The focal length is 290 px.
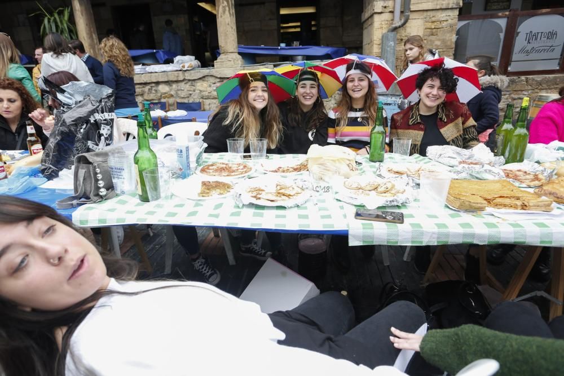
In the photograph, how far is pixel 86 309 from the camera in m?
0.82

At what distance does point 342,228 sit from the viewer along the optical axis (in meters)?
1.33

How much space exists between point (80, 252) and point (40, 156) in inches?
75.0

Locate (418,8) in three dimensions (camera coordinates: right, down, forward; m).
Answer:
(2.73, -3.58, 5.83)

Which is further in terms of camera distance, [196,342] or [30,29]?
[30,29]

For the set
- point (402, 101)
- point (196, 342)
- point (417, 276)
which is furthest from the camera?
point (402, 101)

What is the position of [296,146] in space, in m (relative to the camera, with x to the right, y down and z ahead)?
(0.16, -0.44, 3.13)

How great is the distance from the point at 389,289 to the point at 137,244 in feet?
6.69

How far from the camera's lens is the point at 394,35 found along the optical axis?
19.1 ft

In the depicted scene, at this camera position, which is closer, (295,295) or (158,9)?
(295,295)

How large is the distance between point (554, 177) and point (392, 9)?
5489 mm

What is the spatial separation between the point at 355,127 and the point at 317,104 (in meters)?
0.49

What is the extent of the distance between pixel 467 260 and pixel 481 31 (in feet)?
21.2

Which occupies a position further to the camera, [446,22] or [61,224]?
[446,22]

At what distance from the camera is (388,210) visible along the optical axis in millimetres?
1454

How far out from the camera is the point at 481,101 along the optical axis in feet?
12.6

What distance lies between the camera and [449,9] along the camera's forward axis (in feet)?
19.0

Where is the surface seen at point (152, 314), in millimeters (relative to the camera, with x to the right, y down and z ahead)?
(-352, 345, 792)

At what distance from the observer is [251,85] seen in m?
2.79

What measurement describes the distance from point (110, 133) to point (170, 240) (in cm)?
98

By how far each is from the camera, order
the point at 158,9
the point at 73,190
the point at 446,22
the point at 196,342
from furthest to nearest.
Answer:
the point at 158,9
the point at 446,22
the point at 73,190
the point at 196,342

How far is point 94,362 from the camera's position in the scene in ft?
2.23

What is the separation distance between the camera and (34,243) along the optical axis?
0.77 meters
